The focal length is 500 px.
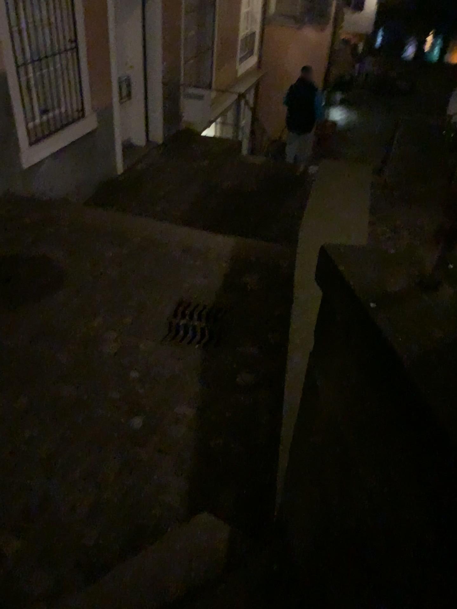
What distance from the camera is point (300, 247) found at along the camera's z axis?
3.52 meters

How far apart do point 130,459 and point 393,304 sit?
175cm

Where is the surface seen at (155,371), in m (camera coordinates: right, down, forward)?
(-0.42, 0.42, 2.89)

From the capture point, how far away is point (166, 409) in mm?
2639

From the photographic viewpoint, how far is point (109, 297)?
344cm

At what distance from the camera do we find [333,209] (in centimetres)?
401

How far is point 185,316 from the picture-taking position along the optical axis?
3.36 metres

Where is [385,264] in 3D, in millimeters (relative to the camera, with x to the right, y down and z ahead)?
(333, -72, 1065)

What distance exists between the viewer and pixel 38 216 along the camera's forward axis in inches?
171

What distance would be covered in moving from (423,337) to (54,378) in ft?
7.65

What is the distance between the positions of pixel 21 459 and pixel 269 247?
8.45 ft

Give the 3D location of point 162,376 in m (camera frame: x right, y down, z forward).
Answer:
(-0.37, 0.44, 2.86)

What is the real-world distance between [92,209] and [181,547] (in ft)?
11.0

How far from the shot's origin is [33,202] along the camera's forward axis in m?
4.56

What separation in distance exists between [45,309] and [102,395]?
0.89 metres

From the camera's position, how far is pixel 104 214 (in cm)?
443

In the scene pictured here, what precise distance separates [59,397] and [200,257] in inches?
67.1

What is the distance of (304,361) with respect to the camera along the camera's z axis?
2.62 metres
